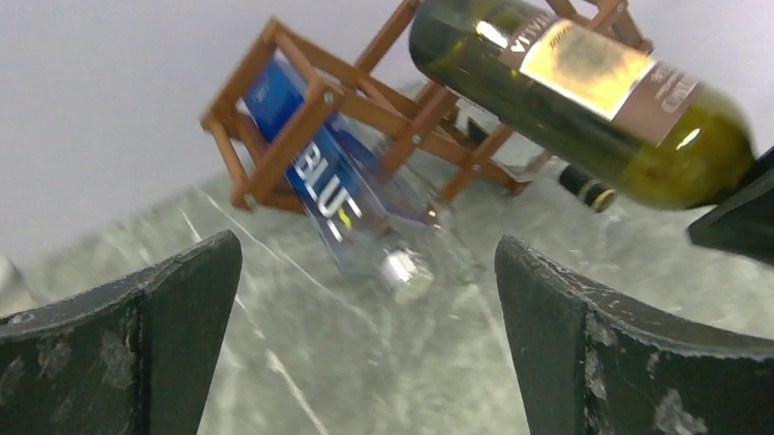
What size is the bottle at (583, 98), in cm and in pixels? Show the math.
Physical size ≈ 21.1 cm
Edges: (416, 15), (741, 177)
Apparent size = √((741 − 416)² + (177 − 15)²) = 363 px
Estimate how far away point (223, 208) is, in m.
0.564
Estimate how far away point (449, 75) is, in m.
0.304
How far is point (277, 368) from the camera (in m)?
0.416
